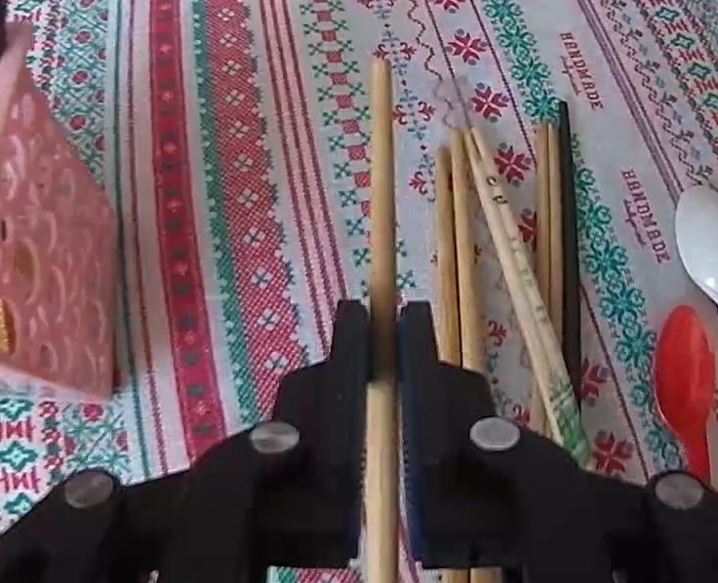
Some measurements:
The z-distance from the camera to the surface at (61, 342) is 5.7 inches.
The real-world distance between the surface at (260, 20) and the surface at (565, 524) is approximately 8.8 inches.
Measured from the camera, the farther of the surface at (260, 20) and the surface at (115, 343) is the surface at (260, 20).
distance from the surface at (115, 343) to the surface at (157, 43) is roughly 4.8 inches
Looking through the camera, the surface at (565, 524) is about 2.6 inches away.
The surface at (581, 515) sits 2.7 inches from the camera.
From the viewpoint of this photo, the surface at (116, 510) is 2.8 inches away.
